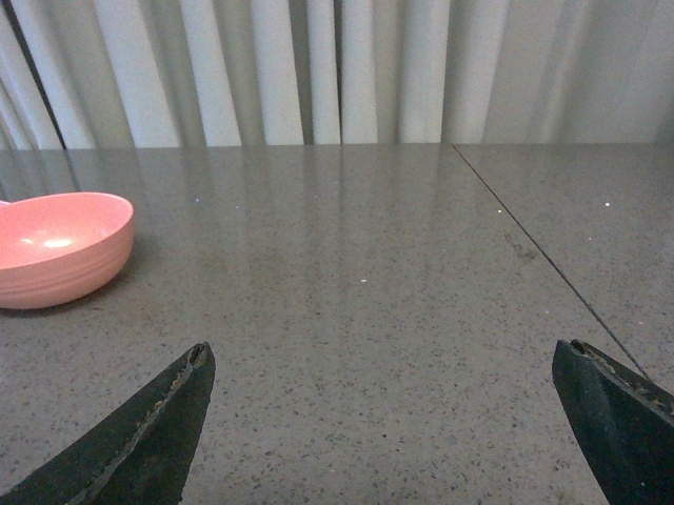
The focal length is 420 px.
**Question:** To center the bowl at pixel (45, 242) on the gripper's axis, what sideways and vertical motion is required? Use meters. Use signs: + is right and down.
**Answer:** -0.269, 0.104

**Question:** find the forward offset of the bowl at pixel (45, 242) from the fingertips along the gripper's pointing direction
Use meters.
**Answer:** 0.250

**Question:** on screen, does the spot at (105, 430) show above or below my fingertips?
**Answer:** below

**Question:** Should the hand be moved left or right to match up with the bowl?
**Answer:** left

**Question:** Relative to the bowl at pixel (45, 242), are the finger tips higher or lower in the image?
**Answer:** lower

